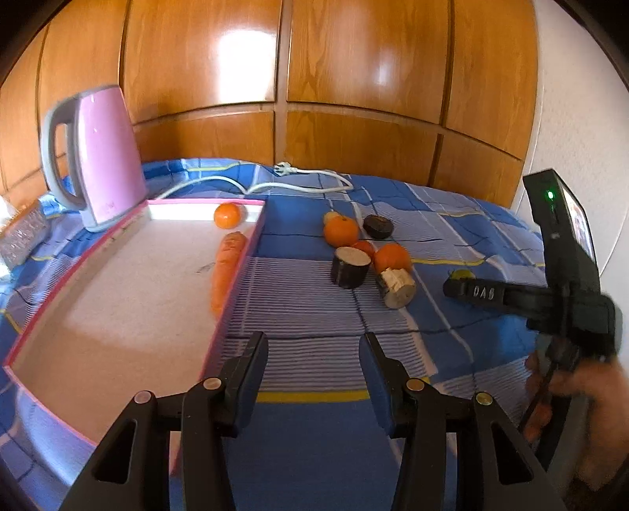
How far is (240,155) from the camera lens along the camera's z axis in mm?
467

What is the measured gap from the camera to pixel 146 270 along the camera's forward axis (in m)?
0.21

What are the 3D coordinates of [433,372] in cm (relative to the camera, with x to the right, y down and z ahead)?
(8.9, 7.2, 15.0)

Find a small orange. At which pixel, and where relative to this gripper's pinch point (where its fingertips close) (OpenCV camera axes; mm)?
[228,214], offset (-100, -106, 140)

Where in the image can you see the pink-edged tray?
[240, 275]

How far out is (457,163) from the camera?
0.51 metres

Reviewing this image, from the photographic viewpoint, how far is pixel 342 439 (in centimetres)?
11.3

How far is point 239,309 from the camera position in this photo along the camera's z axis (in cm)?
18.9

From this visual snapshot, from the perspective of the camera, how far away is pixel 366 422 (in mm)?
122

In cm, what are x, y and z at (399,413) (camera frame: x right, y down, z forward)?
(2.8, 4.4, 6.4)

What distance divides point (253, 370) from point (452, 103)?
2.179 feet

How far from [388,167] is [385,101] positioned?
162 millimetres

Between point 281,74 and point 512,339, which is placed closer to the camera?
point 512,339

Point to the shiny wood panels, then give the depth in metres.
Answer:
(354, 78), 0.379 metres

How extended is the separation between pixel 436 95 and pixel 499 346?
553 millimetres

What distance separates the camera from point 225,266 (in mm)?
187

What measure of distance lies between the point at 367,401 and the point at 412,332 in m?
0.07

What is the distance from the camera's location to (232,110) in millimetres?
403

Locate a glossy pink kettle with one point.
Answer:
(105,157)

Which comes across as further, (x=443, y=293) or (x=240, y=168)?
(x=240, y=168)

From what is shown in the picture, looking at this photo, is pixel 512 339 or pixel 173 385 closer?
pixel 173 385
